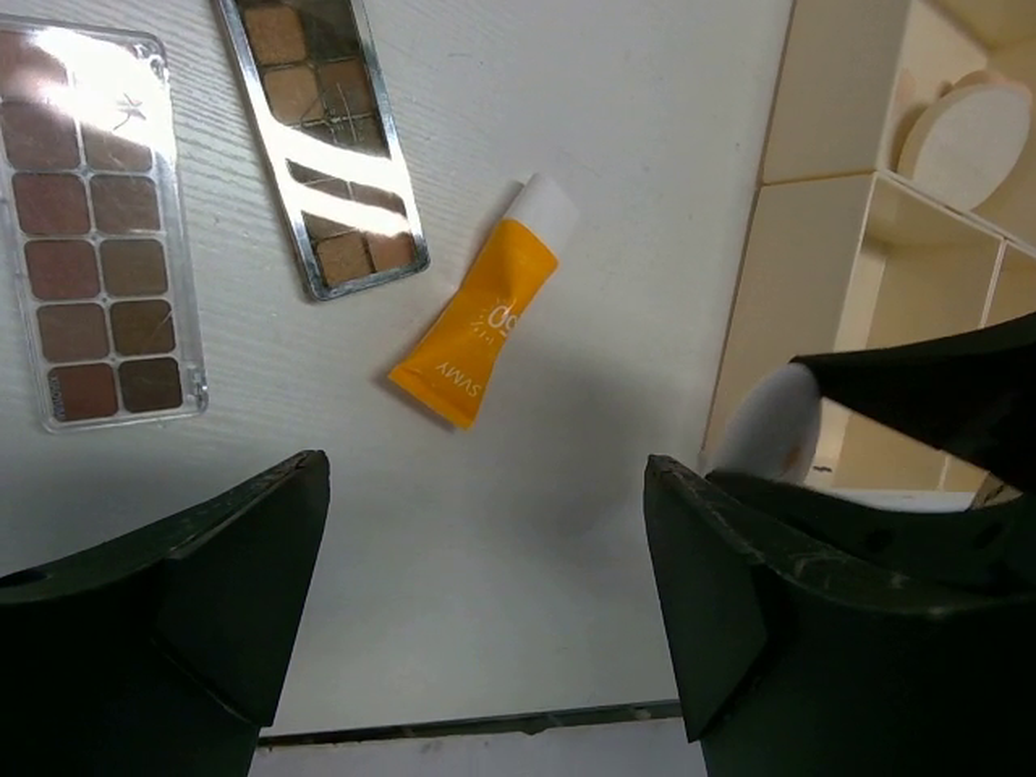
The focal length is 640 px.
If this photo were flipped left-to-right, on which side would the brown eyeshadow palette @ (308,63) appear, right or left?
right
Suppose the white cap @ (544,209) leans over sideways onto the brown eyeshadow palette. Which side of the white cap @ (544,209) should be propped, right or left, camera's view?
left
